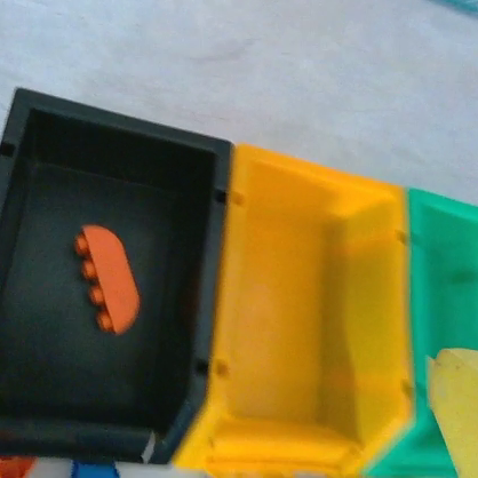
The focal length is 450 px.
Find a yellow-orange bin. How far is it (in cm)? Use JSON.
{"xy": [311, 375], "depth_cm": 31.6}
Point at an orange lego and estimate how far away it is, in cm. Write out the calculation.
Position in the image: (105, 269)
Endpoints: (92, 225), (124, 330)
Size in pixels = √((124 - 92)² + (330 - 225)²) = 110 px
True size ≈ 6.3 cm
Distance = focal length · true size / size in pixels = 450 · 6.3 / 110 = 25.8 cm
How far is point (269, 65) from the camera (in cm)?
38.0
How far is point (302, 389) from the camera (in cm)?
31.1
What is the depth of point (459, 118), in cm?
43.8
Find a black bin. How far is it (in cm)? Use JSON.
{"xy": [77, 391], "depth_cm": 26.8}
